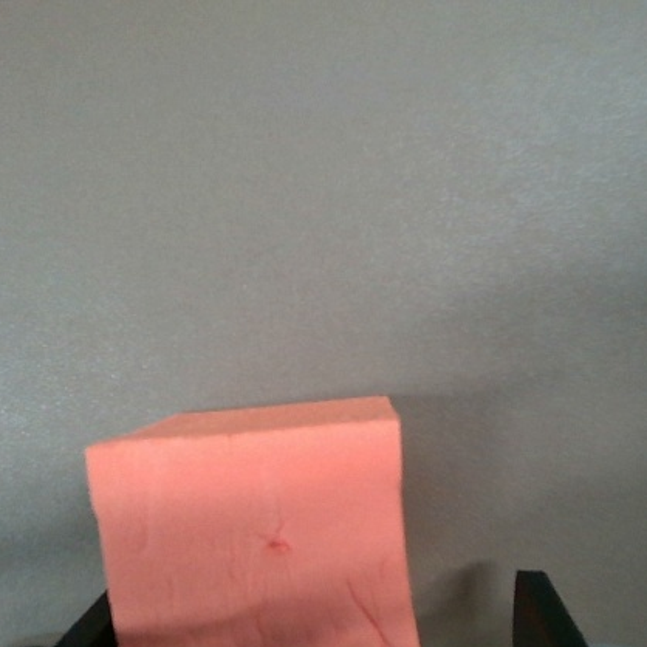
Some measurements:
To land the fingertips on the block, translate the gripper 1.2 cm to the left, 3.7 cm up and 5.1 cm back.
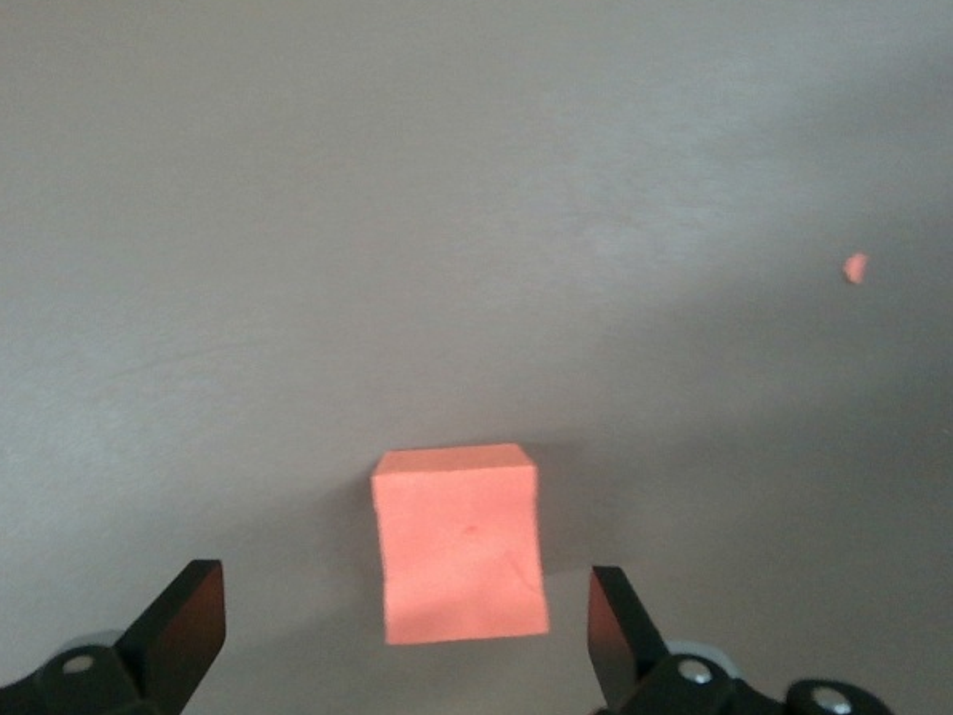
To land the fingertips on the orange block at (458, 507), translate the gripper 1.4 cm to the right, 0.7 cm up and 5.7 cm forward.
